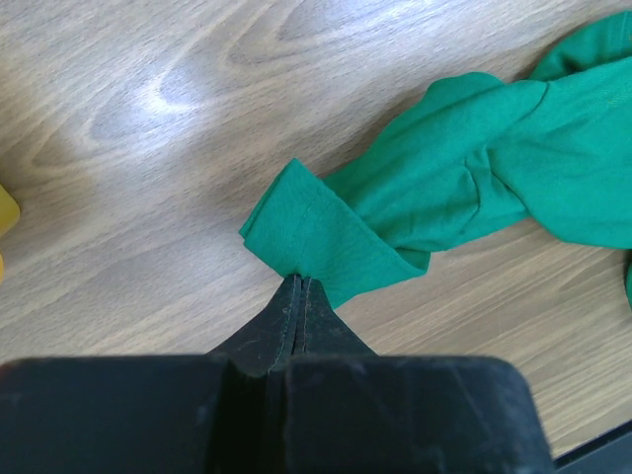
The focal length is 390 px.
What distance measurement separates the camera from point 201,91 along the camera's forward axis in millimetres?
169

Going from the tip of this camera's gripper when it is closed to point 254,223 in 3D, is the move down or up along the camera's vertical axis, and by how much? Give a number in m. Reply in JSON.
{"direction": "up", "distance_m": 0.024}

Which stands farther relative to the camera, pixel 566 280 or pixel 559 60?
pixel 566 280

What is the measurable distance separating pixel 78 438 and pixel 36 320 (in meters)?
0.207

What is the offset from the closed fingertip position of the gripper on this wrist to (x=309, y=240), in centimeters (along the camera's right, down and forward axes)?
(0.2, -1.7, 0.0)

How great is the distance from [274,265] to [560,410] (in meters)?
0.298

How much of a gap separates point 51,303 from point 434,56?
22.4 centimetres

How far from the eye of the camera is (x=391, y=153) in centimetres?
18.7

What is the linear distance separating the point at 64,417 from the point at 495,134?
0.674 ft

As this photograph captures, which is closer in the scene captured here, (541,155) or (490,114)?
(490,114)

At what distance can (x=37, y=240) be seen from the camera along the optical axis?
0.588 feet

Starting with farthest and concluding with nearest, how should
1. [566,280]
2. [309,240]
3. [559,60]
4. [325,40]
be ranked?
[566,280]
[559,60]
[325,40]
[309,240]

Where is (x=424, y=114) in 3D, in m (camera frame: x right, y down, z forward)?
(0.051, -0.062, 0.186)

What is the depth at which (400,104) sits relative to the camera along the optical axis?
190 millimetres

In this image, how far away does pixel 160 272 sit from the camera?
0.647 ft

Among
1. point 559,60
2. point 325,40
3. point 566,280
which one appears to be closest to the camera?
point 325,40

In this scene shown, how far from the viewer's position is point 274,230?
0.150 metres

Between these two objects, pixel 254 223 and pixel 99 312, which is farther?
pixel 99 312

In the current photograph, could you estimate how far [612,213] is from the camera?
21.5 cm

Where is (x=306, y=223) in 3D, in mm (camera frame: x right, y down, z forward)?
(-5, -7, 149)

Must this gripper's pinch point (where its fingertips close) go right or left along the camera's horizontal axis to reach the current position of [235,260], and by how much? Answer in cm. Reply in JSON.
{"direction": "left", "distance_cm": 3.8}

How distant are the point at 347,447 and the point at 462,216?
187mm

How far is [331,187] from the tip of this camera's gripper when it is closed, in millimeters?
61

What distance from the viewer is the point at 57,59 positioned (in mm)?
154

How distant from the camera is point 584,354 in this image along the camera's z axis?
292 mm

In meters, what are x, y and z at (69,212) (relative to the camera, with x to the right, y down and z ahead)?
(-0.115, -0.014, 0.177)
